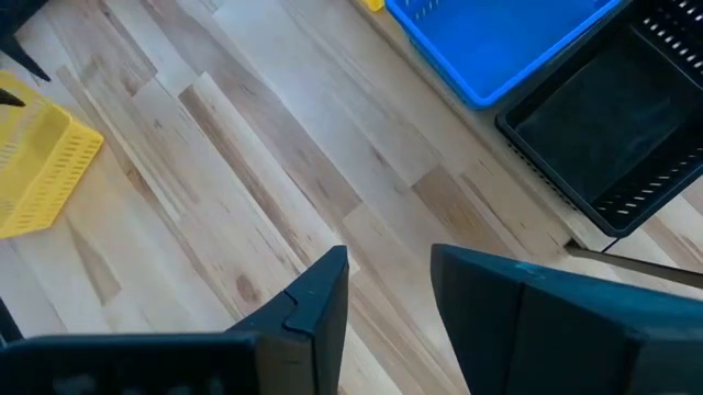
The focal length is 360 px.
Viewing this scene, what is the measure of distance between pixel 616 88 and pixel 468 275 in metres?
0.307

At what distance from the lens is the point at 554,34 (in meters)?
0.313

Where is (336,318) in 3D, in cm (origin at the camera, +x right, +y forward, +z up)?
(-0.5, 8.2, -2.7)

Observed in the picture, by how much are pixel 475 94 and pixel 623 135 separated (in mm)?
152

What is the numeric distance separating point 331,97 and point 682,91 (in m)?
0.303

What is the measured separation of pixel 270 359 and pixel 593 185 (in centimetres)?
33.1

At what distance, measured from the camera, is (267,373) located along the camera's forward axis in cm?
4.1

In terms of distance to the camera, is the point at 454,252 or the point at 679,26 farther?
the point at 679,26

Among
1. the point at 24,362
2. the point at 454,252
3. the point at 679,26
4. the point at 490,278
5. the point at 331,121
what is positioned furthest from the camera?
the point at 331,121

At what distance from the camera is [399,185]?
35.6 cm

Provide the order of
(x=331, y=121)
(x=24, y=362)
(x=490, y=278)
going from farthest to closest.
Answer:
1. (x=331, y=121)
2. (x=490, y=278)
3. (x=24, y=362)

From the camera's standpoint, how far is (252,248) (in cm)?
37.4

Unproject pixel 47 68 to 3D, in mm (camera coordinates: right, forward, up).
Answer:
(-379, 431, 159)

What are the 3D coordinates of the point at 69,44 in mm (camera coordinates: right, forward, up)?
(-351, 429, 188)

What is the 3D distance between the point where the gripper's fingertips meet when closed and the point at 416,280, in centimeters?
25.0

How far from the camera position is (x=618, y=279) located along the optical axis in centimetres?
32.0

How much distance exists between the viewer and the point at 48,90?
42.8 centimetres

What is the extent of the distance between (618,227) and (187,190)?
0.390 meters

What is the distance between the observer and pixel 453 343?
8.9 cm

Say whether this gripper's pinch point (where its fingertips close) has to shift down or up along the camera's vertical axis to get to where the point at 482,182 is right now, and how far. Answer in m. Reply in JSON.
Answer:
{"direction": "up", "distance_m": 0.035}

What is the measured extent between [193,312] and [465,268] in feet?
1.219

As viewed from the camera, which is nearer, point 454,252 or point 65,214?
point 454,252

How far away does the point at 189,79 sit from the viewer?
15.75 inches

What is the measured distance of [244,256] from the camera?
1.228 ft

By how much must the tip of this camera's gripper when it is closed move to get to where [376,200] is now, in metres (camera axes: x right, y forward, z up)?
(0.007, 0.249, 0.018)

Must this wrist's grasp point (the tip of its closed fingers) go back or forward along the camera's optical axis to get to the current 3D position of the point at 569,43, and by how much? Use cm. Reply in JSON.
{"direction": "forward", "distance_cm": 12.4}

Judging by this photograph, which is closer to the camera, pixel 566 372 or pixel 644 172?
pixel 566 372
